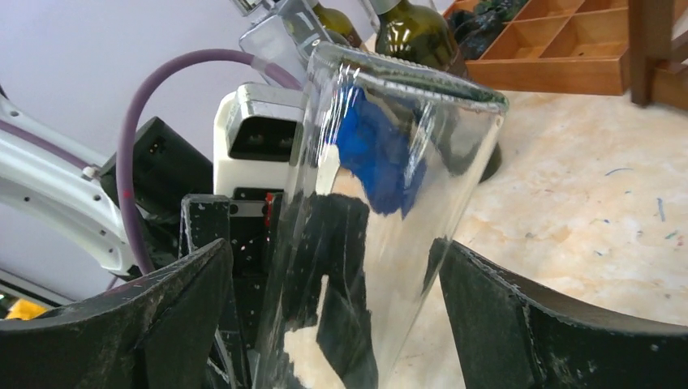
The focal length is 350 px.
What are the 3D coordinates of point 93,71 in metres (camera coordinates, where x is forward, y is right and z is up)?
(0.673, -0.487, 0.244)

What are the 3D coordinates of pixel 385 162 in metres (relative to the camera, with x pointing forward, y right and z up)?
(0.095, 0.011, 0.009)

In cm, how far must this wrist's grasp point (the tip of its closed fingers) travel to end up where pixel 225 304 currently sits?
6.1

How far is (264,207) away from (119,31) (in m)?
0.696

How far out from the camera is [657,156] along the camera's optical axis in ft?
1.058

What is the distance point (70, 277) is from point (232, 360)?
81.1 centimetres

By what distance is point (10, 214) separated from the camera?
664 mm

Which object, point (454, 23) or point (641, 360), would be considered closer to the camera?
point (641, 360)

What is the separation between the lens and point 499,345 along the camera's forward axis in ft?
0.303

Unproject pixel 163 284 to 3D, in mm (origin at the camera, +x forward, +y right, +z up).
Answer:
(91, -47, -23)

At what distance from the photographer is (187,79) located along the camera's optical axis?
2.523 feet

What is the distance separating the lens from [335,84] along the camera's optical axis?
8.8 centimetres

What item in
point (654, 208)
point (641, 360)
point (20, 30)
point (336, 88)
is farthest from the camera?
point (20, 30)

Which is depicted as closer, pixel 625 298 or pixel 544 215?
pixel 625 298

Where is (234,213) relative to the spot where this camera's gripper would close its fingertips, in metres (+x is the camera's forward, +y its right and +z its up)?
(0.049, -0.058, 0.011)

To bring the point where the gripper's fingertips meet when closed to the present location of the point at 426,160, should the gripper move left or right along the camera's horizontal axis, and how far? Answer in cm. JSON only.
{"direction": "right", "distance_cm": 2.6}

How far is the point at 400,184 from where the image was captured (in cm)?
9.8

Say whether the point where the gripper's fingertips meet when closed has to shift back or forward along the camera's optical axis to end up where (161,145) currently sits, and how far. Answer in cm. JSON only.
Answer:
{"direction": "forward", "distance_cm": 8.0}

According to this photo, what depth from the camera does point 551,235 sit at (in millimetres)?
334

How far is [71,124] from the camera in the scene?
2.220 ft

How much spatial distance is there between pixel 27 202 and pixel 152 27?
473 millimetres

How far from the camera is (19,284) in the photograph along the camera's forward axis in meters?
0.697

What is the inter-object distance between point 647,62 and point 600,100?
0.073 metres

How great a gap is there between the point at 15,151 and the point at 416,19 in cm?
37.5

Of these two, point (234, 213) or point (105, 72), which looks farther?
point (105, 72)

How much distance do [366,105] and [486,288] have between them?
0.062m

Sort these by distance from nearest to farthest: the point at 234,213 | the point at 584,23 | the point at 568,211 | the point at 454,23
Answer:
the point at 234,213 → the point at 568,211 → the point at 584,23 → the point at 454,23
